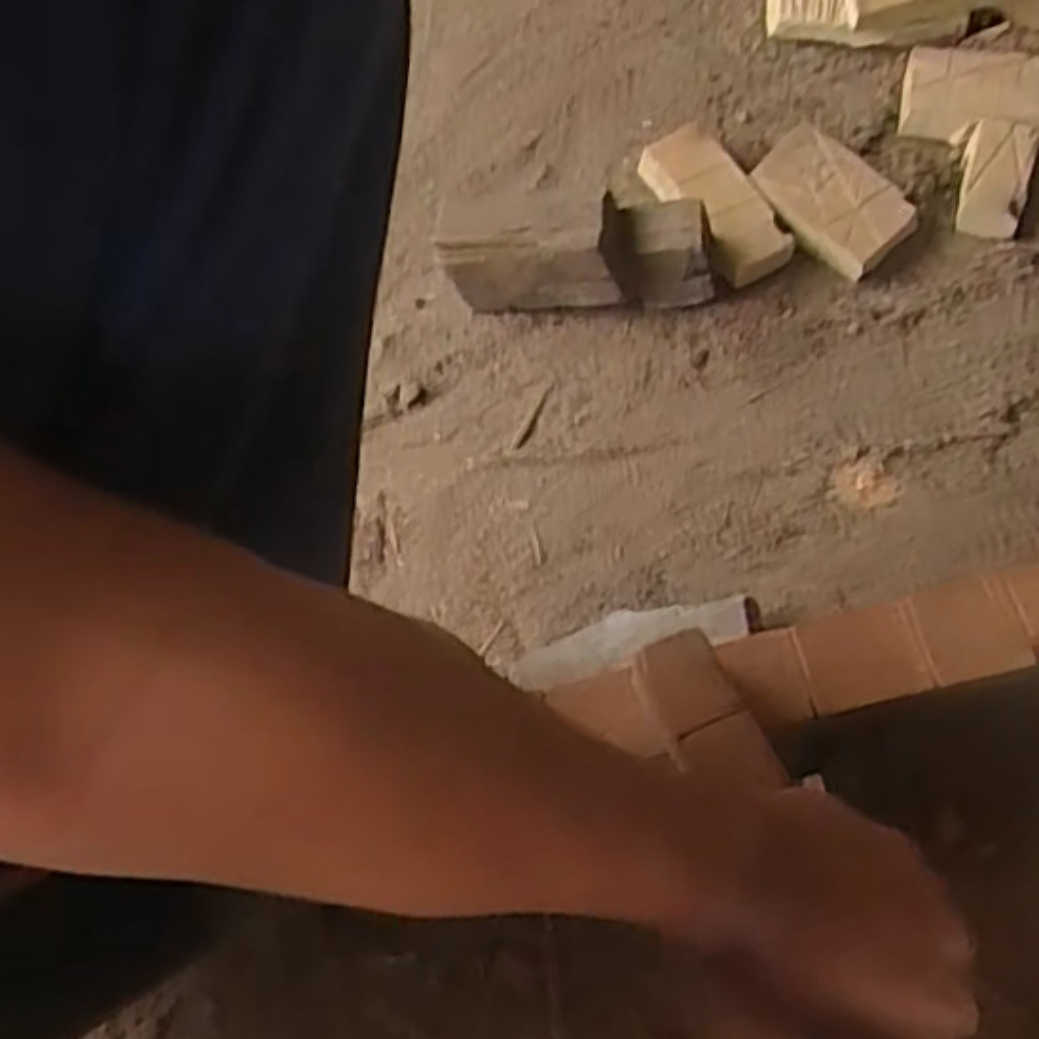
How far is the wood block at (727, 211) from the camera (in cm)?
64.7
